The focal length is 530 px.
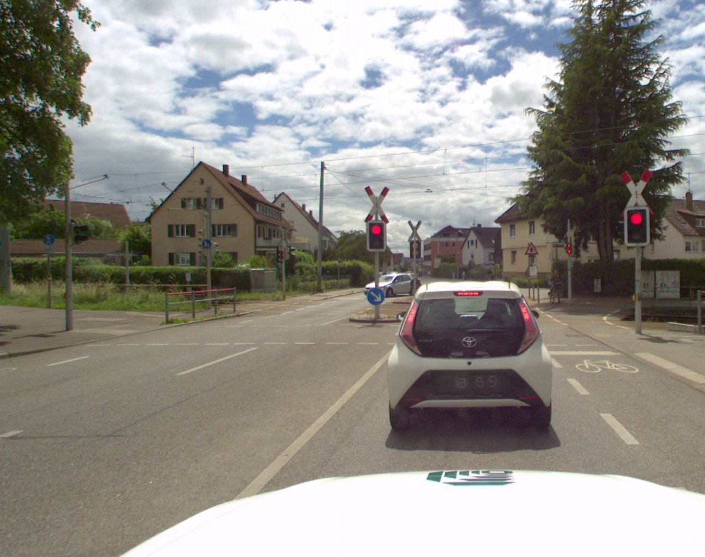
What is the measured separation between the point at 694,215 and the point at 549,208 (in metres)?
39.6

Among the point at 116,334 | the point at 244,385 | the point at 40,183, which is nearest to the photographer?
the point at 244,385

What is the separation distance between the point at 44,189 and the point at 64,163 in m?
2.29

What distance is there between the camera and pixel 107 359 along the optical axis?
1132cm

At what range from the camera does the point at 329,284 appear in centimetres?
4581

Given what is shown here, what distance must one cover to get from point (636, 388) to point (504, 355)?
9.04 ft

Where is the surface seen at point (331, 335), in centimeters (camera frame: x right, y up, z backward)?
(-40, -141, -1380)

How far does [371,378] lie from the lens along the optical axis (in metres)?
7.79

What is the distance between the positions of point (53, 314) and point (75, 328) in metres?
5.90

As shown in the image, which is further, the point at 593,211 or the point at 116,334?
the point at 593,211

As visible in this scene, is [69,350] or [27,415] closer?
[27,415]

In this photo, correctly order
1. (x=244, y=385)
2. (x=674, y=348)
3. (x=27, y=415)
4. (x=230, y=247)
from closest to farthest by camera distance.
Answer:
(x=27, y=415), (x=244, y=385), (x=674, y=348), (x=230, y=247)

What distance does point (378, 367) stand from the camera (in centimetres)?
879

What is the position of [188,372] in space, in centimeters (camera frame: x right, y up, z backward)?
(-249, -149, -925)

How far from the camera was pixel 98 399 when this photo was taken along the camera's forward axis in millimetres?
7503

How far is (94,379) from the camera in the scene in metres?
9.04

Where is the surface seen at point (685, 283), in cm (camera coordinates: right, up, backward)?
(1635, -24, -2313)

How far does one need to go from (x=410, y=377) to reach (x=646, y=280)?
23.5 m

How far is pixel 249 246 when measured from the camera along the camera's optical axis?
57833 mm

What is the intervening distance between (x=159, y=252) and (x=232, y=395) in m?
54.6

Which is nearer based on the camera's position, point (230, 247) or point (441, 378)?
point (441, 378)

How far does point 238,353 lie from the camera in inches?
440

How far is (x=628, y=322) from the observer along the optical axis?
16.3 m
